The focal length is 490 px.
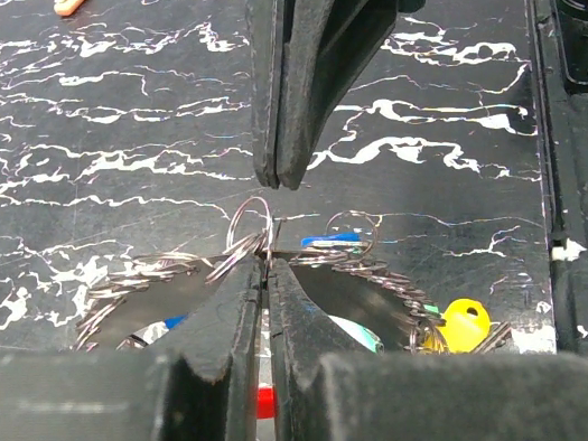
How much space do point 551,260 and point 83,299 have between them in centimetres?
27.8

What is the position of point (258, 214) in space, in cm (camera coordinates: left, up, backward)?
(2.4, 0.4, -31.8)

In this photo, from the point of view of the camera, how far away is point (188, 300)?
0.147m

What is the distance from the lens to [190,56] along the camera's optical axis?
44.8 cm

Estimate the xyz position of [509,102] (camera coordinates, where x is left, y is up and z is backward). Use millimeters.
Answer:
(-147, 81, -335)

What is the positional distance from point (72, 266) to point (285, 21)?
259mm

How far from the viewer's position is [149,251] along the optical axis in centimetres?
31.7

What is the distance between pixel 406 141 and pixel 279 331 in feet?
0.878

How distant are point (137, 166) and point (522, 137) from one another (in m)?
0.275

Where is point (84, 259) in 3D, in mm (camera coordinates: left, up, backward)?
(143, -26, -325)

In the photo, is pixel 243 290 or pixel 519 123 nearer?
pixel 243 290

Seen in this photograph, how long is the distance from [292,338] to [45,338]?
0.265m

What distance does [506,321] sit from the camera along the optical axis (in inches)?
9.72

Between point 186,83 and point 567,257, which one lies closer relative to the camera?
point 567,257

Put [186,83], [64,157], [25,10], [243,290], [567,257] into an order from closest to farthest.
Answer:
[243,290] < [567,257] < [64,157] < [186,83] < [25,10]

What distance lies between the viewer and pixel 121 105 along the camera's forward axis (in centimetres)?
42.4

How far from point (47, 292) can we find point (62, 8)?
1.313ft

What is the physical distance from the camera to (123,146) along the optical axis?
1.277 feet

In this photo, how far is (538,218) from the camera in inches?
10.95

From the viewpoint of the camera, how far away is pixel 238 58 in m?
0.431

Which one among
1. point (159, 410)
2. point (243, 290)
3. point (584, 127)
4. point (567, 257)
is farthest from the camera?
point (584, 127)

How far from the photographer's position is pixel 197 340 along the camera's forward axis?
81 mm

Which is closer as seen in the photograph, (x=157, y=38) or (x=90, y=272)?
(x=90, y=272)
